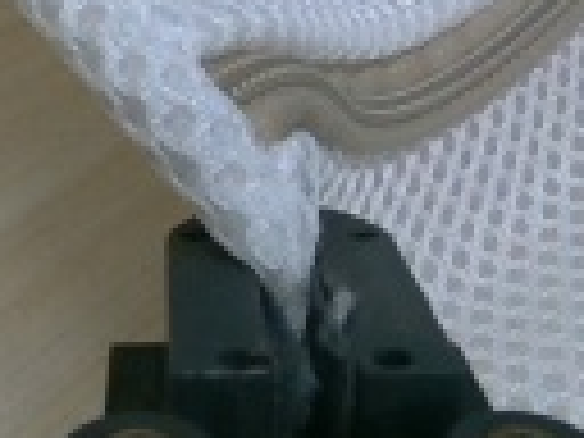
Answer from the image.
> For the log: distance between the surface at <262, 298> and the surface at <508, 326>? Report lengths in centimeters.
~4.3 centimeters
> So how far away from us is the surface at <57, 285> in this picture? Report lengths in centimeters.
~13.1 centimeters
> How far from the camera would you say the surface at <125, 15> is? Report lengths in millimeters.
~92 millimeters
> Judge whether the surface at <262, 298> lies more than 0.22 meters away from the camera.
No
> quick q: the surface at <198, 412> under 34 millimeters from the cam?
No
